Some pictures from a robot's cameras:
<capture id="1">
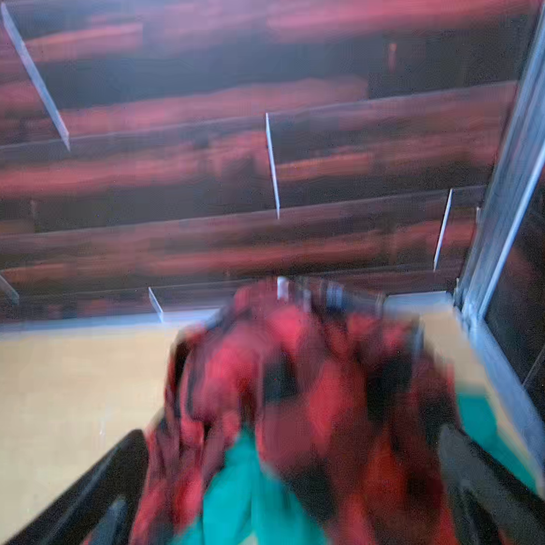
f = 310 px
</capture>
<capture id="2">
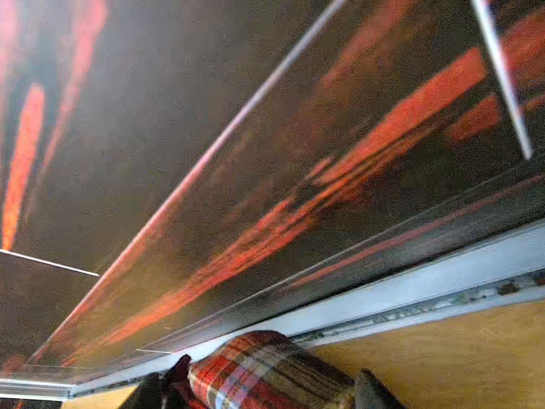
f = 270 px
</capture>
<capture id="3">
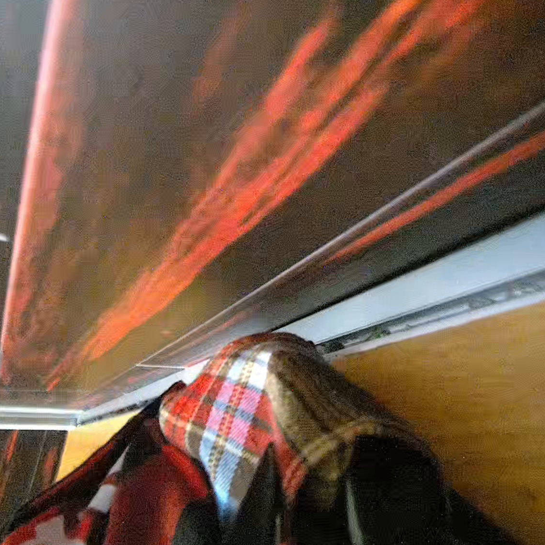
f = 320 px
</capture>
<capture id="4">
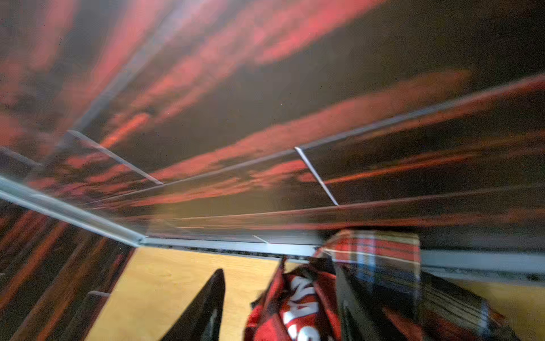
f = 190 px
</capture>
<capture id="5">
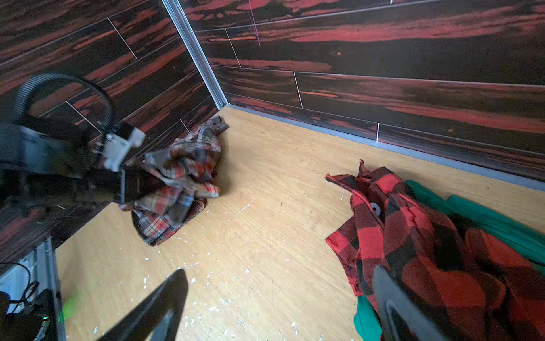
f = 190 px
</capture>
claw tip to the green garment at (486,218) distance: 15.6in
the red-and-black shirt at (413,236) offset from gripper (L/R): 5.7in to the right
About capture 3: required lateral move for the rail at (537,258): Right
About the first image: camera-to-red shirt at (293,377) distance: 9.6in
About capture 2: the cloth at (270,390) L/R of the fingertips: Right
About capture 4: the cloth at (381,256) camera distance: 8.9in
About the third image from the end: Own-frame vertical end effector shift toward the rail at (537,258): Up
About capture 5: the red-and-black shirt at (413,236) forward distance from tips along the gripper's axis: 3.3in
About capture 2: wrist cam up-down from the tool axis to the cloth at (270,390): 1.8in down
